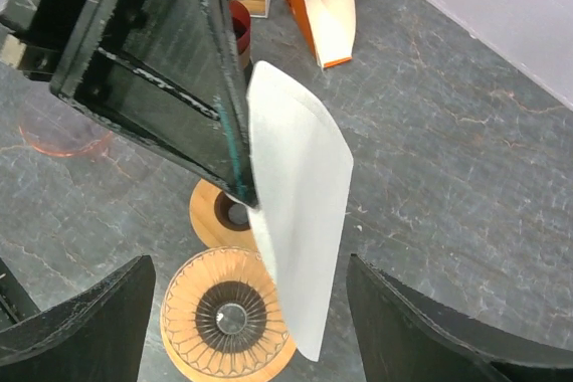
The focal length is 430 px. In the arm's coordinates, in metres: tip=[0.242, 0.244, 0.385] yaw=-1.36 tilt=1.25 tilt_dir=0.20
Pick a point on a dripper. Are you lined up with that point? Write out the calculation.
Dripper: at (230, 318)
Where the gripper would land if lowered straight down: (250, 334)
Offset right in the picture ≈ -0.017 m
Offset up in the picture ≈ 0.015 m
Picture right, in the arm's axes = (cos(yaw), sin(yaw)) = (cos(-1.36), sin(-1.36)) = (0.209, -0.978)
Picture up, in the arm's axes = (-sin(yaw), cos(yaw)) = (0.978, 0.209)
Move = offset right × picture right + offset up × picture up = -0.017 × (0.209, -0.978) + 0.015 × (0.978, 0.209) = (0.011, 0.020) m
Goal = tip + move = (0.242, 0.244) + (0.011, 0.020) = (0.253, 0.264) m
Length of the move = √(0.011² + 0.020²) = 0.023 m
Lined up (within 0.02 m)? 0.023 ≥ 0.02, so no
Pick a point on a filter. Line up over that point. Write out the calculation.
Filter: at (299, 203)
Where the gripper would land if lowered straight down: (250, 334)
Offset right in the picture ≈ 0.020 m
Offset up in the picture ≈ 0.032 m
Picture right, in the arm's axes = (cos(yaw), sin(yaw)) = (cos(-1.36), sin(-1.36)) = (0.209, -0.978)
Picture up, in the arm's axes = (-sin(yaw), cos(yaw)) = (0.978, 0.209)
Move = offset right × picture right + offset up × picture up = 0.020 × (0.209, -0.978) + 0.032 × (0.978, 0.209) = (0.035, -0.013) m
Goal = tip + move = (0.242, 0.244) + (0.035, -0.013) = (0.277, 0.231) m
Length of the move = √(0.035² + (-0.013)²) = 0.037 m
Lined up already (within 0.02 m)? 0.037 ≥ 0.02, so no
